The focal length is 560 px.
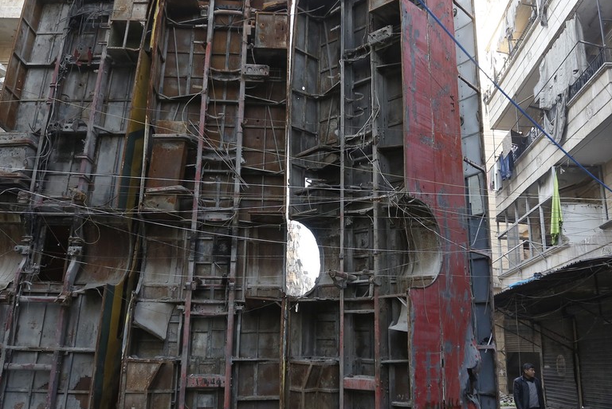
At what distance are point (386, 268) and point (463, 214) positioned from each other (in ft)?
7.00

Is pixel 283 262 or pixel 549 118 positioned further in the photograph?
pixel 549 118

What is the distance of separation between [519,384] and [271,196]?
6662mm

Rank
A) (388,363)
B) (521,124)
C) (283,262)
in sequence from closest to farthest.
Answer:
(388,363) → (283,262) → (521,124)

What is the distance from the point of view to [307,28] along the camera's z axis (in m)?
13.4

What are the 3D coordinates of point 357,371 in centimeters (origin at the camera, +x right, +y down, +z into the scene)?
(100, 315, 1054)

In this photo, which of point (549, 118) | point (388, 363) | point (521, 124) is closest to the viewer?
point (388, 363)

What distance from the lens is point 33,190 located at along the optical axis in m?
12.6

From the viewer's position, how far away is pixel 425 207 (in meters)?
10.3

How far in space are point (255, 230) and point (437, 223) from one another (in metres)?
3.98

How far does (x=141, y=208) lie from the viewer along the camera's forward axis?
463 inches

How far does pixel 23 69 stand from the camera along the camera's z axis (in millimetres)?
13868

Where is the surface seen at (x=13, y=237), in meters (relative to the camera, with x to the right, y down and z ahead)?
(-6.38, 0.71, 12.74)

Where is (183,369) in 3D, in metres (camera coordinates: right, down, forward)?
(-2.31, 3.16, 10.91)

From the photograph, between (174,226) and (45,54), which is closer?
(174,226)

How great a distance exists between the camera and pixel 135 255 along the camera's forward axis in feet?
40.0

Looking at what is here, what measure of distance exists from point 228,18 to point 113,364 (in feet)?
27.0

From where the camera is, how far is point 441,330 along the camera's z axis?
32.4 ft

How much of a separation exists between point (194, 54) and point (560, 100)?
446 inches

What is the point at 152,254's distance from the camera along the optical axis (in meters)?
12.1

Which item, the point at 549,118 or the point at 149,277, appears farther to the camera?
the point at 549,118

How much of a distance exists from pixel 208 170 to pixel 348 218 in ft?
11.3

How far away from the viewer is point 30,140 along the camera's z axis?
1290 centimetres
